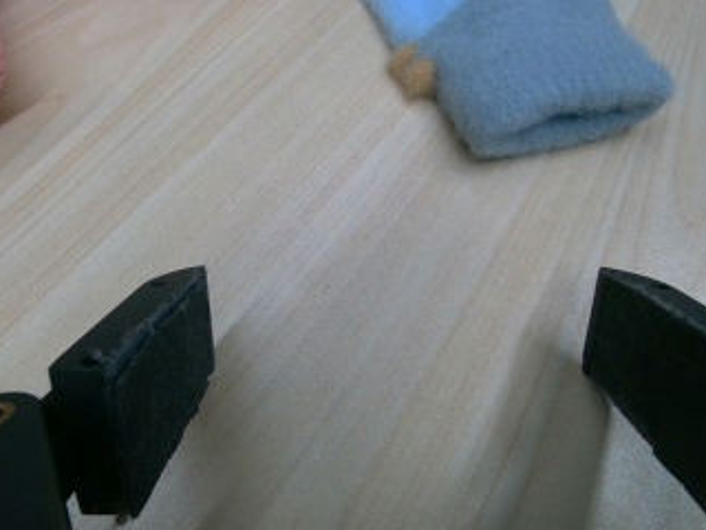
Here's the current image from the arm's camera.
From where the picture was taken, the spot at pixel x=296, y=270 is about 115 mm away.
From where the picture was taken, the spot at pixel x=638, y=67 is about 120 mm away.
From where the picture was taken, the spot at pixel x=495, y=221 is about 121 mm away.
